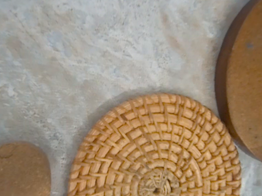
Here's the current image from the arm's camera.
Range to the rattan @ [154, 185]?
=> About 0.135m.
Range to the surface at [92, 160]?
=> About 0.123m.
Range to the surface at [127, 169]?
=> About 0.129m.
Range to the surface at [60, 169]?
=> About 0.123m.
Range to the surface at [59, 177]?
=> About 0.124m.
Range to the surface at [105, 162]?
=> About 0.125m.
